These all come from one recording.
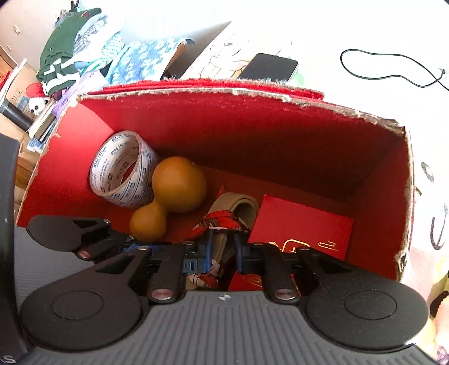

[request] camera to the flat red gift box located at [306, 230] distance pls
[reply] 0.151 m
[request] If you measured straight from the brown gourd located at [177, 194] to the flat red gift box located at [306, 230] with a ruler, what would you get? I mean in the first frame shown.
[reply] 0.115 m
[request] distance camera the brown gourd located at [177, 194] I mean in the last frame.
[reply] 0.187 m
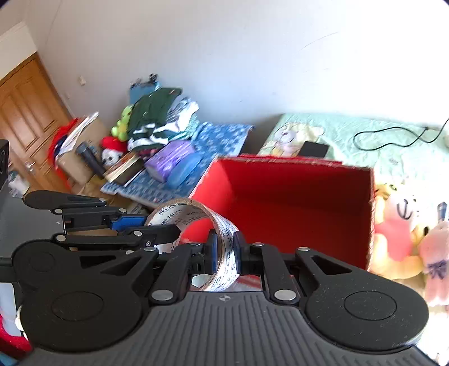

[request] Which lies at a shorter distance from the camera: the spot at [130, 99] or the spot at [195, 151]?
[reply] the spot at [195, 151]
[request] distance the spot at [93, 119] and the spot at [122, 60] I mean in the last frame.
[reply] 0.340 m
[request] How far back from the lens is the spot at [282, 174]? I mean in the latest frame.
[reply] 0.331 m
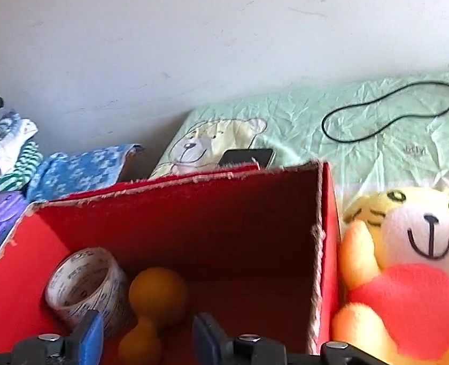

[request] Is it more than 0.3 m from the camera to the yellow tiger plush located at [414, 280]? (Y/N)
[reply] N
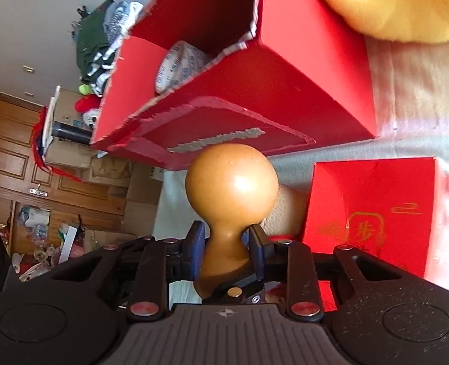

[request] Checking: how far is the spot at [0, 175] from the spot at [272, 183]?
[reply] 2.567 m
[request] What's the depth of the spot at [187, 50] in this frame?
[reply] 0.286 m
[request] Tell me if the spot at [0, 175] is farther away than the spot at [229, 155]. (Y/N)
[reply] Y
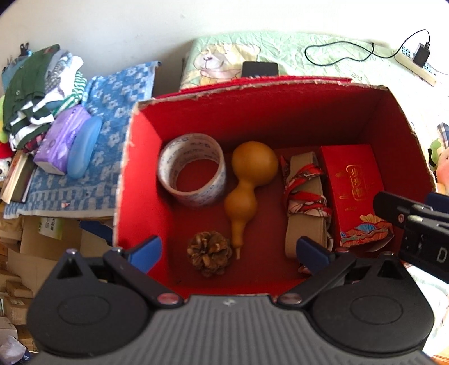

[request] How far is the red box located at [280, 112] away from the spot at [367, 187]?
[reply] 0.138 m
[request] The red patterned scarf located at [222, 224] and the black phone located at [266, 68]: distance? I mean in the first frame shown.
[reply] 0.242 m
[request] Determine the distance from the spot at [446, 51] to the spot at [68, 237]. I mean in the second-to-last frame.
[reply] 2.358 m
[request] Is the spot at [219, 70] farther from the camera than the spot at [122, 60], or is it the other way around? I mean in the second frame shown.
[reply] the spot at [122, 60]
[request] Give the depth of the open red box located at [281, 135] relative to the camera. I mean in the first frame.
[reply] 0.133 m
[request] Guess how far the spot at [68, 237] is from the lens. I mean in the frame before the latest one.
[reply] 1.939 m
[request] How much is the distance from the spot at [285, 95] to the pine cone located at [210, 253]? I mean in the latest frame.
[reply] 0.180 m
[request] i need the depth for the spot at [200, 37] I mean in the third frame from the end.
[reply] 0.625 m
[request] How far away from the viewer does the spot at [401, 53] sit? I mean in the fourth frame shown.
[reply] 0.141 m
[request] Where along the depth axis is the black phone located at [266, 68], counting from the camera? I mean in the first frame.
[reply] 0.274 m
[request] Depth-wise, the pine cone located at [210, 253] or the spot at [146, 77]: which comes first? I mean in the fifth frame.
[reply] the pine cone located at [210, 253]
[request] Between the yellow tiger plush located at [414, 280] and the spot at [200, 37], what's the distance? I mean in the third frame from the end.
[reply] 0.522 m
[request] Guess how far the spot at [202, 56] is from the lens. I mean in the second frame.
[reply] 0.637 m
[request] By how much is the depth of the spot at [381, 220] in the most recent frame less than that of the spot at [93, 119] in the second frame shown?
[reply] 0.701 m
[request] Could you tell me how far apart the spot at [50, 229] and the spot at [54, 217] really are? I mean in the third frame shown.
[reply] 0.020 m
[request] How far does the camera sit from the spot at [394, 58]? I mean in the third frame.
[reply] 0.555 m
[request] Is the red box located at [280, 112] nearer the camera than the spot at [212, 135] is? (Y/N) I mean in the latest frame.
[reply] Y
